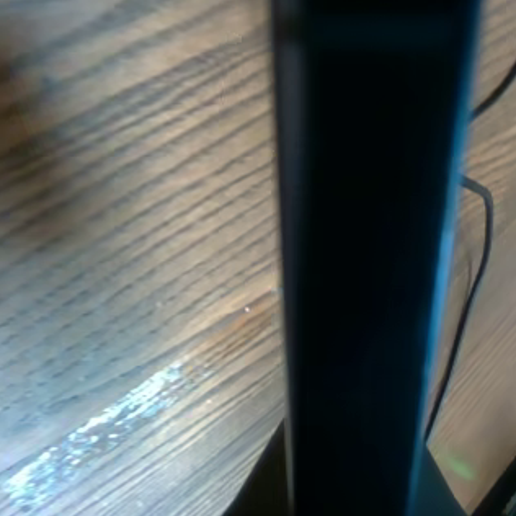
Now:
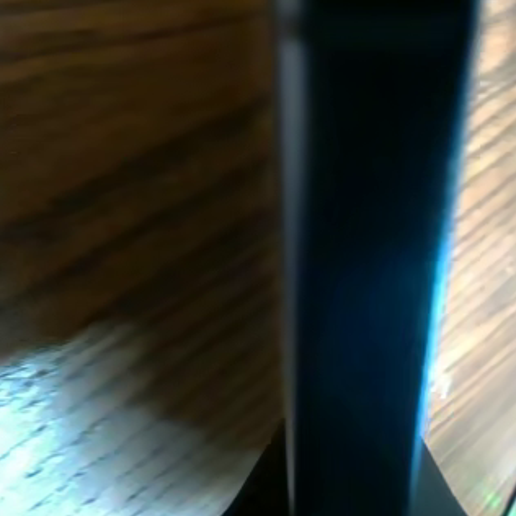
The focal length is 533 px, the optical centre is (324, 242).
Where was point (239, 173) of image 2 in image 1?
[25, 107]
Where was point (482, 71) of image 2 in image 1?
[235, 39]
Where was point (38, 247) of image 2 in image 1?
out of view
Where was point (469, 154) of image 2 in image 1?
[244, 102]
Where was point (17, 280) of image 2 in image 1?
out of view
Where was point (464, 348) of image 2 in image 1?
hidden
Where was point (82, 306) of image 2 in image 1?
out of view
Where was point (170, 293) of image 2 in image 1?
out of view
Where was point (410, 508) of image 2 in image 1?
on the gripper
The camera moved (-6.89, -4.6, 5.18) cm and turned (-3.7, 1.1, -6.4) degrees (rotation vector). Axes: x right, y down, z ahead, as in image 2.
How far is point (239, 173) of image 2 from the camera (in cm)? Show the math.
In image 1: (25, 107)
Lens distortion: small
With the camera's turn undone = (25, 107) rotated by (3.7, -1.1, 6.4) degrees = (24, 34)
Shift in x = 24 - 239 = -215 px
Pixels from centre = 24 - 324 = -300 px
Depth = (focal length · move right - pixels from centre · move ahead) / shift = (533 · (-6.89) - (-300) · 5.18) / (-215) = (-3672.37 - (-1554)) / (-215) = -2118.37 / (-215) = 9.9 cm
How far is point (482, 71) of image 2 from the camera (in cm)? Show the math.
In image 1: (235, 39)
Lens distortion: small
With the camera's turn undone = (235, 39) rotated by (3.7, -1.1, 6.4) degrees = (248, -12)
Shift in x = 248 - 482 = -234 px
Pixels from centre = 248 - 324 = -76 px
Depth = (focal length · move right - pixels from centre · move ahead) / shift = (533 · (-6.89) - (-76) · 5.18) / (-234) = (-3672.37 - (-393.68)) / (-234) = -3278.69 / (-234) = 14.0 cm
